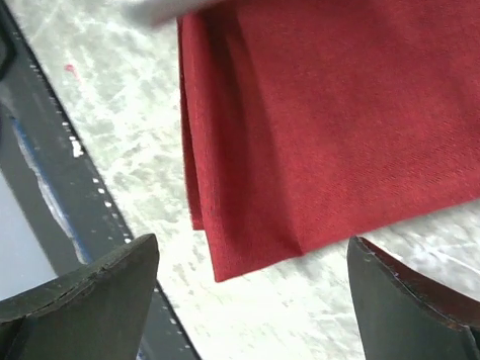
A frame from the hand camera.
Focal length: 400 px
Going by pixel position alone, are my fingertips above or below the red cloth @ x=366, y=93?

In the picture, the fingertips are below the red cloth @ x=366, y=93.

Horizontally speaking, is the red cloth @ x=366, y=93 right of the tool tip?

Yes

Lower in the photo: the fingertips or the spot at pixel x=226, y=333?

In the photo, the spot at pixel x=226, y=333 appears lower than the fingertips.

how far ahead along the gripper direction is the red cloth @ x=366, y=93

Close to 0.107 meters.

